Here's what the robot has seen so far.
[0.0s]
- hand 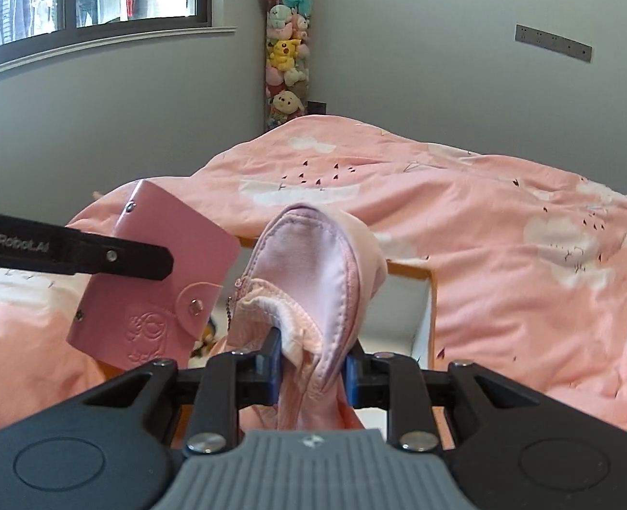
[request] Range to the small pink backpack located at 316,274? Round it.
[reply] 13 cm.
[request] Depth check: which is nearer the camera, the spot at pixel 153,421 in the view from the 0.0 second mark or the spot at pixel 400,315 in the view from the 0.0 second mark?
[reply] The spot at pixel 153,421 in the view from the 0.0 second mark.
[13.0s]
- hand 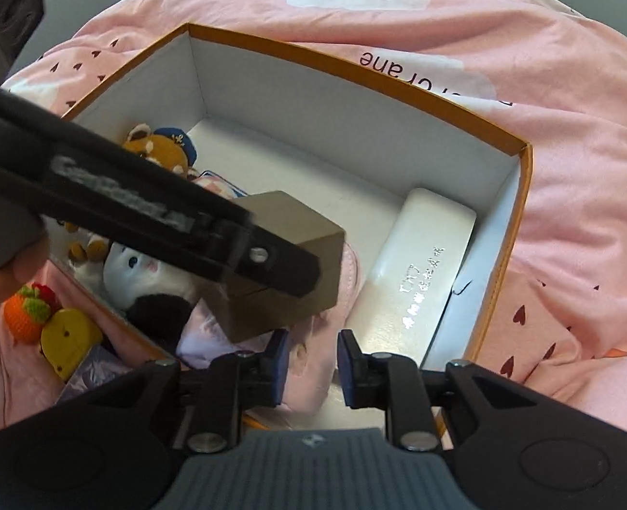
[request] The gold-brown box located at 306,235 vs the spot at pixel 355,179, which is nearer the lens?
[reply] The gold-brown box located at 306,235.
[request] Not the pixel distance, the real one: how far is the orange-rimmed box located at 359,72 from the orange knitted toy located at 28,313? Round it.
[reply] 31 cm.
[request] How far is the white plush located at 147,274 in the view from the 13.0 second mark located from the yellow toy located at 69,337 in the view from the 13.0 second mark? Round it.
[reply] 11 cm.
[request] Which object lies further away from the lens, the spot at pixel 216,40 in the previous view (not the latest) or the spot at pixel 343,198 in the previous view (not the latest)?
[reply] The spot at pixel 216,40 in the previous view (not the latest).
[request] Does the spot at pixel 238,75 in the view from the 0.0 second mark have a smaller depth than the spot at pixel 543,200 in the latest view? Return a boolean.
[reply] False
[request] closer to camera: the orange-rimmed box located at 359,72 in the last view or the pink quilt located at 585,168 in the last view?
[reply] The orange-rimmed box.
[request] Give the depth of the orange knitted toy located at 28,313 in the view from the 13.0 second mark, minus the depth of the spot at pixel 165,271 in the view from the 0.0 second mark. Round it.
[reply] 3 cm.
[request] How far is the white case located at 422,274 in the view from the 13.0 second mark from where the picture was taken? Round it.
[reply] 25 cm.
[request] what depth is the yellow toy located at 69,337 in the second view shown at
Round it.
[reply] 24 cm.
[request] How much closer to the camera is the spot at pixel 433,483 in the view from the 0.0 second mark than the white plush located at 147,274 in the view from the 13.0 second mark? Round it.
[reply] 16 cm.
